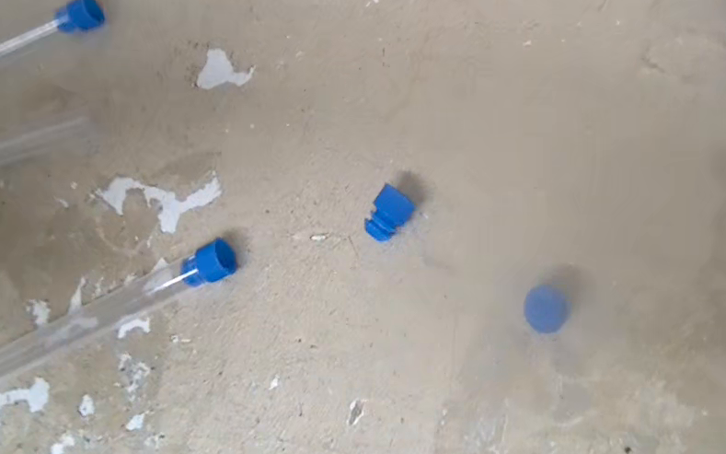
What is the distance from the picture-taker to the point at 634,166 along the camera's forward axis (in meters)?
0.239

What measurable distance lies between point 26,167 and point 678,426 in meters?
0.327

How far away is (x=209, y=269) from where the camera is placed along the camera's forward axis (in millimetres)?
276

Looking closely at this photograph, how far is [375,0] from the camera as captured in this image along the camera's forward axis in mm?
297

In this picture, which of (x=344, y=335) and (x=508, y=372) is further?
(x=344, y=335)

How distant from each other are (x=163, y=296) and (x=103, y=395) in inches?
1.87

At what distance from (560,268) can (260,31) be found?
7.22 inches

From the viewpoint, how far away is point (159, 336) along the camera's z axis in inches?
11.52

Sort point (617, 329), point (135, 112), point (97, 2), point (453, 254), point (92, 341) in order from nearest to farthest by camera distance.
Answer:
1. point (617, 329)
2. point (453, 254)
3. point (92, 341)
4. point (135, 112)
5. point (97, 2)

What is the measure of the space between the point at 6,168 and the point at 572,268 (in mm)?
291

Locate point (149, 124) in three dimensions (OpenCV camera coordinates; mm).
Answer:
(-105, -49, 322)

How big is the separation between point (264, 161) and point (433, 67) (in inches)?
3.50

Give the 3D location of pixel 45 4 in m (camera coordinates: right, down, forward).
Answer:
(-0.177, -0.119, 0.366)

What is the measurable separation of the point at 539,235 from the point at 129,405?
7.53 inches

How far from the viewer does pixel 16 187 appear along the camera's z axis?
340 millimetres

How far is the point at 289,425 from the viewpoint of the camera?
263mm

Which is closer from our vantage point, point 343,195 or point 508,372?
point 508,372

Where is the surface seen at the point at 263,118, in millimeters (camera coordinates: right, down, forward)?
(-46, -50, 302)

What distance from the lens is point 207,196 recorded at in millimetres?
302

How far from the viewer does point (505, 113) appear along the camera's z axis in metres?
0.262

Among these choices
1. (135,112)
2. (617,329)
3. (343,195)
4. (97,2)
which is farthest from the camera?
(97,2)

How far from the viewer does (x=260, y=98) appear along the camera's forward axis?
305 mm

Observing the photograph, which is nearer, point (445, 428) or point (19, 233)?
point (445, 428)
